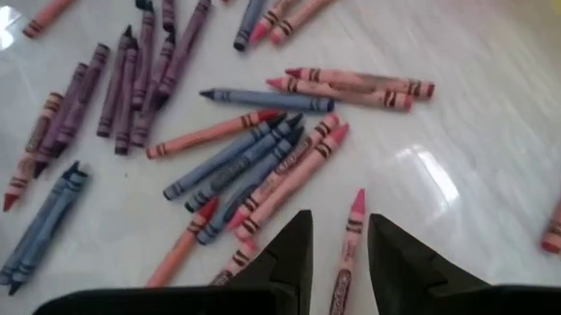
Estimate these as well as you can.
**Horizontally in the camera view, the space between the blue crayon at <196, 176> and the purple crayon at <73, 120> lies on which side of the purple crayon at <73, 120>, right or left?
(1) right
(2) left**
(1)

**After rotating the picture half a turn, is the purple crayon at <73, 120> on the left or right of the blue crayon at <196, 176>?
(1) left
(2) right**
(2)

